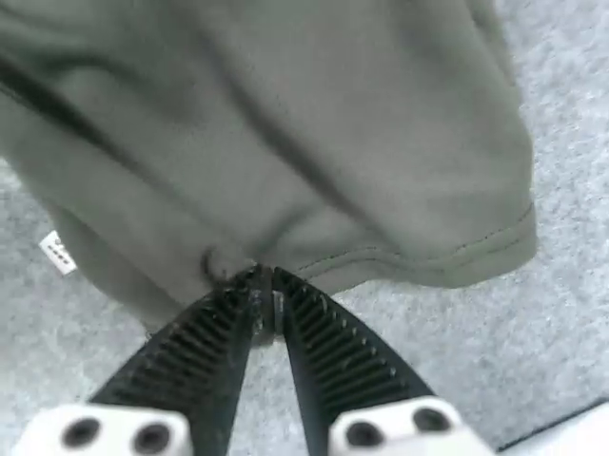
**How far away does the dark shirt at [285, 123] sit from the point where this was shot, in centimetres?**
The depth is 14.3 cm.

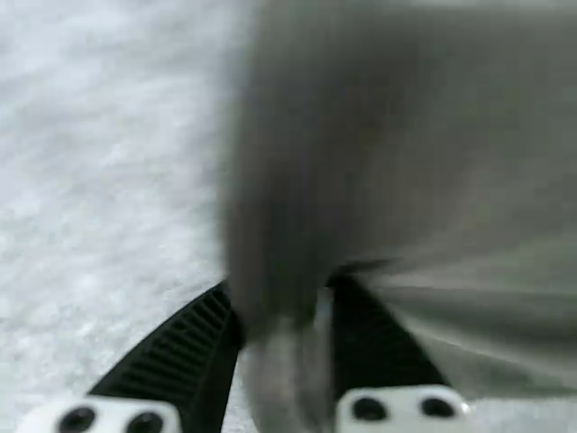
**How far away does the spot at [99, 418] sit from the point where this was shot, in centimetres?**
The depth is 7.0 cm.

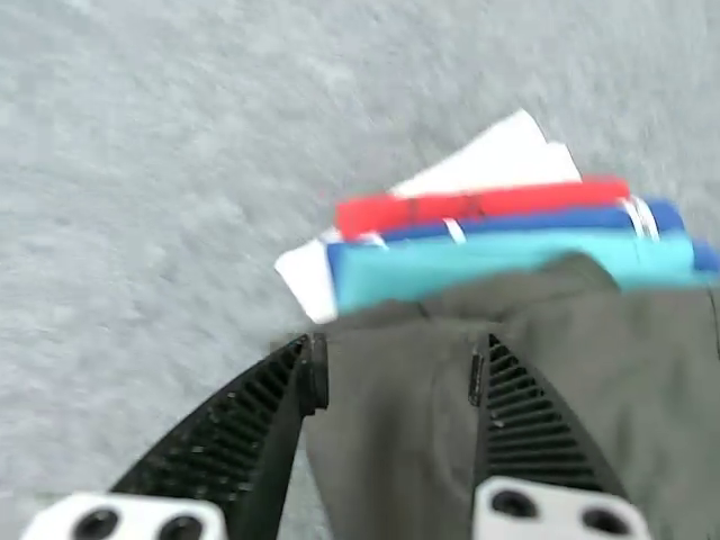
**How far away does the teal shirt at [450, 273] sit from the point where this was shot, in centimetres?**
The depth is 21.4 cm.

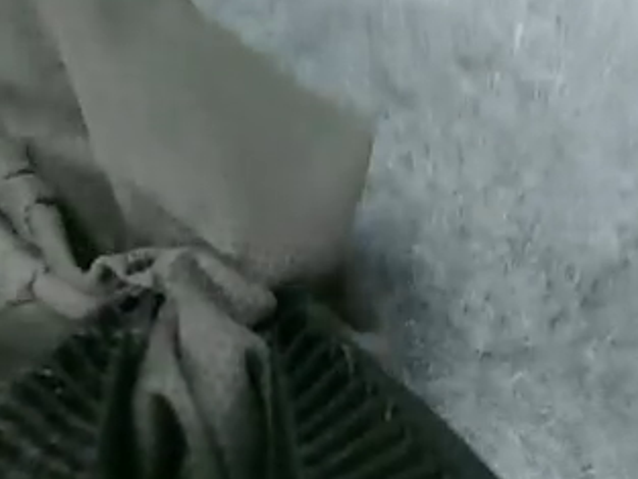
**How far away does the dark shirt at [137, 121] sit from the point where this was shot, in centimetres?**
The depth is 13.5 cm.

